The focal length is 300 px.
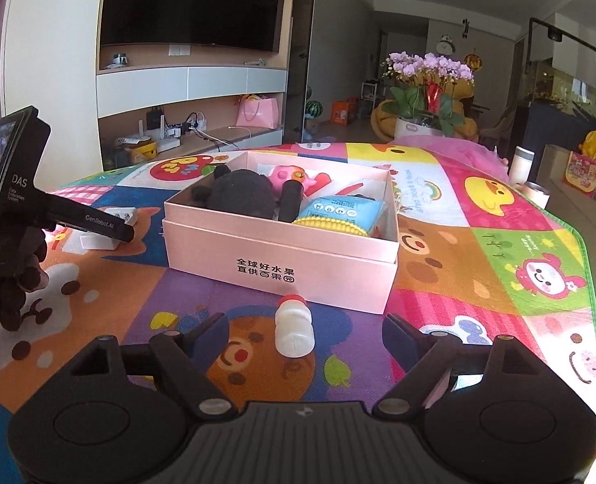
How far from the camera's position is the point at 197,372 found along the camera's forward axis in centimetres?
6.9

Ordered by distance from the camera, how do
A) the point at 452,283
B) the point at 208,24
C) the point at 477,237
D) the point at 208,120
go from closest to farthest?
the point at 452,283
the point at 477,237
the point at 208,24
the point at 208,120

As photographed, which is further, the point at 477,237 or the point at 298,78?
the point at 298,78

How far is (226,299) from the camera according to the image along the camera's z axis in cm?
24.4

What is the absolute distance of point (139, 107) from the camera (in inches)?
47.49

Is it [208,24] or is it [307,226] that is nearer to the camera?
[307,226]

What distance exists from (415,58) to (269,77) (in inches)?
51.78

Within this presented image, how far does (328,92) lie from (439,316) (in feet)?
13.94

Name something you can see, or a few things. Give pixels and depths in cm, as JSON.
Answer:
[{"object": "small white bottle", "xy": [294, 325], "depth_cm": 18.1}, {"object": "packet", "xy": [343, 211], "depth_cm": 27.4}, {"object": "potted orchid", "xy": [426, 94], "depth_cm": 109.0}, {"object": "plush toy", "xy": [235, 195], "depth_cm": 28.4}, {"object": "pink box", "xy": [284, 256], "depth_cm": 23.1}]

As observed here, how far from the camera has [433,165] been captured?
22.40 inches

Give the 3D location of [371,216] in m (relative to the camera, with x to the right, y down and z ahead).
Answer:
(0.068, -0.024, 0.277)

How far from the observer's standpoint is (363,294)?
23.1cm

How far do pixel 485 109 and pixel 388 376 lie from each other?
4.63m

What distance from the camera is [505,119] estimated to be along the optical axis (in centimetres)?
299.1

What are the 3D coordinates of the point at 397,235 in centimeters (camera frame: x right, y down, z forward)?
(7.4, -0.5, 21.8)

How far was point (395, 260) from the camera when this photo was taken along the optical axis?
0.21 m

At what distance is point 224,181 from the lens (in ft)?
0.97

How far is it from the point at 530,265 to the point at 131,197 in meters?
0.61
